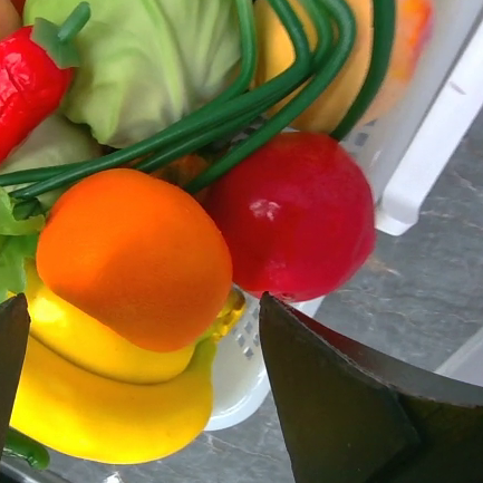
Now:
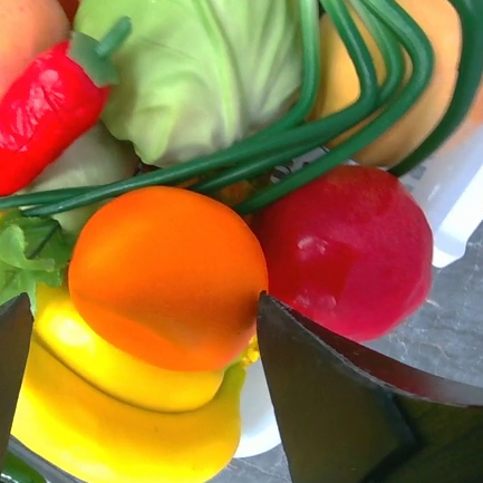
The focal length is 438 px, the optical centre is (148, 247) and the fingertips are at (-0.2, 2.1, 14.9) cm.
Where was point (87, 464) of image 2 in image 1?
[65, 435]
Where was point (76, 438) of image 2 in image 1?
[53, 411]
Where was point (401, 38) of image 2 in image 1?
[325, 4]
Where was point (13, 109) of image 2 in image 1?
out of view
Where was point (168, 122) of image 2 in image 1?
[117, 100]
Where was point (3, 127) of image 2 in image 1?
out of view
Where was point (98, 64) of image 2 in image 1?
[60, 47]
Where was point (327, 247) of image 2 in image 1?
[274, 207]
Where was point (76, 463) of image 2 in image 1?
[54, 435]
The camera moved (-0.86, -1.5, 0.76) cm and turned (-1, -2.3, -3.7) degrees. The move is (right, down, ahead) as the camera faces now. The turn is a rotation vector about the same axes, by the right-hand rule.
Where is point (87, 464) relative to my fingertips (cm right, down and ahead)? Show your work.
Match in image 1: (65, 435)
Lens distortion: small
Corrected for the turn = (65, 435) rotated by (1, 2.3, 3.7) degrees = (72, 420)
Shift in y = 420 - 464 = -44 px
Pixels from centre = 420 - 247 = 173 px
Depth = (focal length * move down - pixels from centre * move ahead) / shift = (438 * (-1.5) - 173 * 0.76) / (-44) = (-657 - 131.48) / (-44) = -788.48 / (-44) = 17.9 cm
Right of the camera = (x - centre x) * depth / focal length = (87 - 148) * 17.9 / 438 = -2.5 cm
Down from the camera = (y - centre y) * depth / focal length = (464 - 247) * 17.9 / 438 = 8.9 cm
From the fingertips = (right, down, depth) - fingertips = (-2.5, 8.9, 17.9) - (-0.2, 2.1, 14.9) = (-2.3, 6.8, 3.0) cm
Between the fingers? no
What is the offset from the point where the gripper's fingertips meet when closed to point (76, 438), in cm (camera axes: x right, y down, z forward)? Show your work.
Match in image 1: (53, 411)
Lens distortion: small
Corrected for the turn = (53, 411) rotated by (1, 2.3, 3.7) degrees = (62, 395)
Shift in y = 395 - 438 = -43 px
Pixels from centre = 395 - 247 = 148 px
Depth = (focal length * move down - pixels from centre * move ahead) / shift = (438 * (-1.5) - 148 * 0.76) / (-43) = (-657 - 112.48) / (-43) = -769.48 / (-43) = 17.9 cm
Right of the camera = (x - centre x) * depth / focal length = (76 - 148) * 17.9 / 438 = -2.9 cm
Down from the camera = (y - centre y) * depth / focal length = (438 - 247) * 17.9 / 438 = 7.8 cm
From the fingertips = (right, down, depth) - fingertips = (-2.9, 7.8, 17.9) - (-0.2, 2.1, 14.9) = (-2.7, 5.7, 3.0) cm
Between the fingers? no
